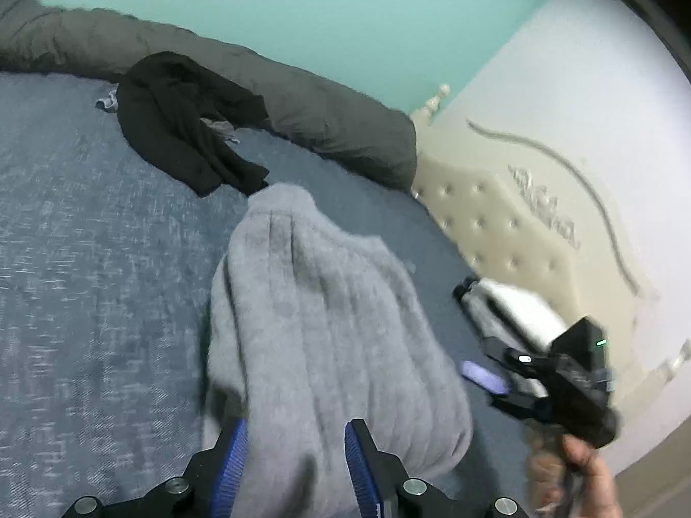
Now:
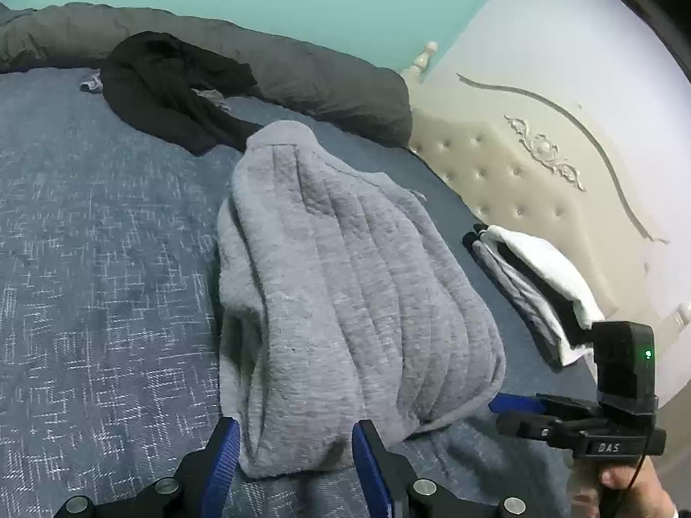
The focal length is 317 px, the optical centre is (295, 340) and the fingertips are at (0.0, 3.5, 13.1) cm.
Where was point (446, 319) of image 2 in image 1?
[411, 403]
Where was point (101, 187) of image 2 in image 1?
[105, 225]
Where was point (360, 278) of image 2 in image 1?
[337, 361]
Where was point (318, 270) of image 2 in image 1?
[300, 349]
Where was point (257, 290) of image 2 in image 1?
[241, 372]
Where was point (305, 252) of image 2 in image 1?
[289, 330]
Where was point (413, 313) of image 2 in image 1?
[381, 399]
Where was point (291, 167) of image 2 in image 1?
[285, 239]
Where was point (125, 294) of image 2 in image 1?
[121, 347]
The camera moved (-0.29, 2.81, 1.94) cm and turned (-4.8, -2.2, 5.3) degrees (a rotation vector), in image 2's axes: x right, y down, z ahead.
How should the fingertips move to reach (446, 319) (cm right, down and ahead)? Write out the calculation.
Same point in image 1: (411, 403)
Lens distortion: too large to triangulate
Depth ≈ 17.6 cm
Right of the camera ≈ 9.1 cm
Down from the camera ≈ -1.3 cm
Offset = (right, down, depth) - fingertips = (9.1, -1.3, 17.6) - (0.0, 3.5, 13.1) = (9.1, -4.8, 4.5) cm
Between the fingers? no
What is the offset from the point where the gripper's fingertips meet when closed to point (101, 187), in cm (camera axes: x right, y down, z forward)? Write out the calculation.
Same point in image 1: (105, 225)
Lens distortion: too large to triangulate
Depth ≈ 22.2 cm
Right of the camera ≈ -17.6 cm
Down from the camera ≈ -13.9 cm
Offset = (right, down, depth) - fingertips = (-17.6, -13.9, 22.2) - (0.0, 3.5, 13.1) = (-17.6, -17.4, 9.1) cm
Between the fingers? no
